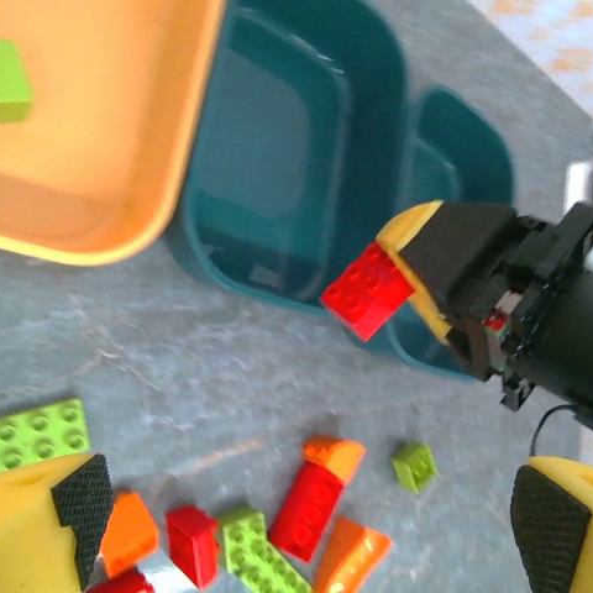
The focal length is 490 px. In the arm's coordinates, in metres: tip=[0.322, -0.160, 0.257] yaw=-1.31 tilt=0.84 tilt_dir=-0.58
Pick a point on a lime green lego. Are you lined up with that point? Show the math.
Lime green lego: pixel (30, 437)
Where the gripper would land, going straight down: (49, 382)
Offset right in the image ≈ -0.011 m
Offset up in the image ≈ -0.029 m
Image right, in the arm's axes = (cos(yaw), sin(yaw)) = (cos(-1.31), sin(-1.31)) = (0.258, -0.966)
Image up, in the arm's axes = (-sin(yaw), cos(yaw)) = (0.966, 0.258)
Move = offset right * image right + offset up * image up = -0.011 * (0.258, -0.966) + (-0.029) * (0.966, 0.258) = (-0.031, 0.003) m
Target = tip + move = (0.322, -0.160) + (-0.031, 0.003) = (0.291, -0.157) m
Distance to move = sqrt((-0.031)^2 + 0.003^2) = 0.031 m
Lined up (within 0.02 m)? 0.031 >= 0.02, so no
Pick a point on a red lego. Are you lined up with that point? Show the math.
Red lego: pixel (373, 289)
Where the gripper would land, going straight down: (49, 382)
Offset right in the image ≈ 0.133 m
Offset up in the image ≈ 0.051 m
Image right, in the arm's axes = (cos(yaw), sin(yaw)) = (cos(-1.31), sin(-1.31)) = (0.258, -0.966)
Image up, in the arm's axes = (-sin(yaw), cos(yaw)) = (0.966, 0.258)
Move = offset right * image right + offset up * image up = 0.133 * (0.258, -0.966) + 0.051 * (0.966, 0.258) = (0.084, -0.115) m
Target = tip + move = (0.322, -0.160) + (0.084, -0.115) = (0.406, -0.275) m
Distance to move = sqrt(0.084^2 + (-0.115)^2) = 0.142 m
Lined up (within 0.02 m)? 0.142 >= 0.02, so no
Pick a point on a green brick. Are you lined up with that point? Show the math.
Green brick: pixel (414, 462)
Where the gripper would land, going straight down: (49, 382)
Offset right in the image ≈ 0.297 m
Offset up in the image ≈ -0.092 m
Image right, in the arm's axes = (cos(yaw), sin(yaw)) = (cos(-1.31), sin(-1.31)) = (0.258, -0.966)
Image up, in the arm's axes = (-sin(yaw), cos(yaw)) = (0.966, 0.258)
Move = offset right * image right + offset up * image up = 0.297 * (0.258, -0.966) + (-0.092) * (0.966, 0.258) = (-0.012, -0.311) m
Target = tip + move = (0.322, -0.160) + (-0.012, -0.311) = (0.310, -0.471) m
Distance to move = sqrt((-0.012)^2 + (-0.311)^2) = 0.311 m
Lined up (within 0.02 m)? 0.311 >= 0.02, so no
